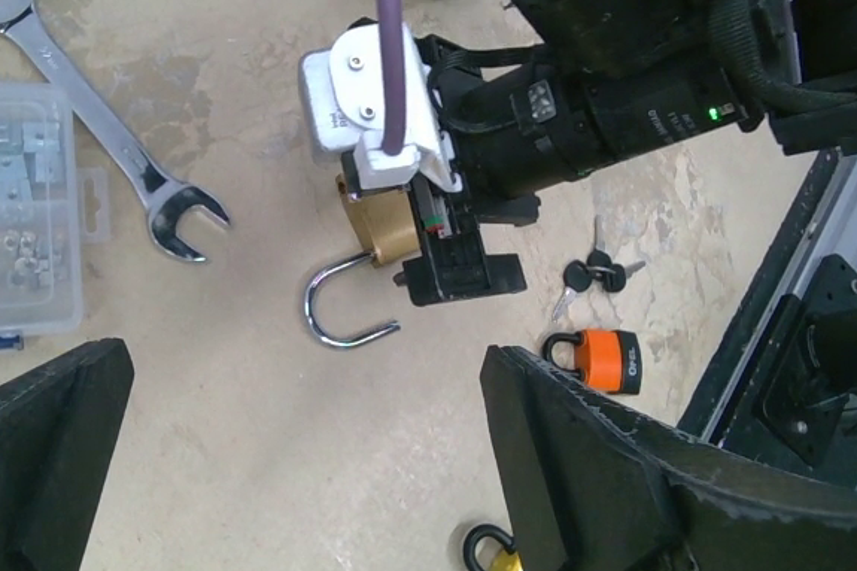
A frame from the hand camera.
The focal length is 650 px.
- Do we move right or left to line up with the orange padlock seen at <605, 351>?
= right
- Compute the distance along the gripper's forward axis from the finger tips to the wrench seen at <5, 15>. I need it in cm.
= 28.4
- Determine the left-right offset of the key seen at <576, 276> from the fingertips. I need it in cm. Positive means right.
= 18.9
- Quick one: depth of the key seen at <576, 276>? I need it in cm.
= 48.8
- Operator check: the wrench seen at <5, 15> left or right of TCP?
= left
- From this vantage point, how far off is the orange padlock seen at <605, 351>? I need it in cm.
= 45.6
